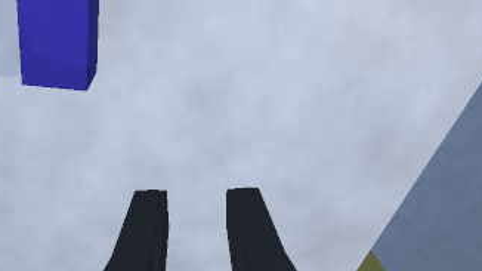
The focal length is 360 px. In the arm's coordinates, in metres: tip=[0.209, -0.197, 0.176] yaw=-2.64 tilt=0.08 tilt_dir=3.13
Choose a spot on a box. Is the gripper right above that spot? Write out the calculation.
Box: pixel (56, 6)
Spot straight below the gripper: (180, 82)
Offset right in the image ~ -0.058 m
Offset up in the image ~ 0.053 m
Image right, in the arm's axes = (cos(yaw), sin(yaw)) = (cos(-2.64), sin(-2.64)) = (-0.877, -0.481)
Image up, in the arm's axes = (-sin(yaw), cos(yaw)) = (0.481, -0.877)
Move = offset right * image right + offset up * image up = -0.058 * (-0.877, -0.481) + 0.053 * (0.481, -0.877) = (0.076, -0.019) m
Target = tip + move = (0.209, -0.197) + (0.076, -0.019) = (0.285, -0.216) m
Distance to move = sqrt(0.076**2 + (-0.019)**2) = 0.078 m
Lined up (within 0.02 m)? 0.078 >= 0.02, so no
